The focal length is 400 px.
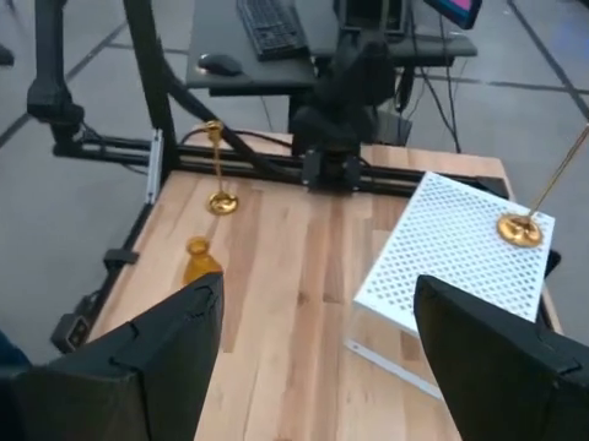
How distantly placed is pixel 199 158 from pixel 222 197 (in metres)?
0.138

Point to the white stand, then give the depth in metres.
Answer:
(454, 259), 0.595 metres

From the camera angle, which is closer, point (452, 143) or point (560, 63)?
point (452, 143)

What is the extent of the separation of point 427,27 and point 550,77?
2672mm

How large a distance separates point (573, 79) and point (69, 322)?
12.611 ft

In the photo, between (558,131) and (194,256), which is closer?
(194,256)

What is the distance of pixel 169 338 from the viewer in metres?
0.068

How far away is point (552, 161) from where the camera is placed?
247.1 cm

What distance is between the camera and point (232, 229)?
2.583ft

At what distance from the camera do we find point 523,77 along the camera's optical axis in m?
3.147

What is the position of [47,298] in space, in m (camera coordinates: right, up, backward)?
(-0.964, -0.304, -1.508)

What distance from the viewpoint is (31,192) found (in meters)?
1.865

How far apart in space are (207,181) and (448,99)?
8.105ft

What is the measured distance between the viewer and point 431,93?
2.904 meters

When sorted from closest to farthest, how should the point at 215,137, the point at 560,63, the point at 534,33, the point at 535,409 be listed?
the point at 535,409, the point at 215,137, the point at 560,63, the point at 534,33

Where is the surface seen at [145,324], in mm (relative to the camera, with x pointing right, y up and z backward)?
(-28, -20, -74)

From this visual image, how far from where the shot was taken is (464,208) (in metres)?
0.667

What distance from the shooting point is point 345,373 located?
0.609m
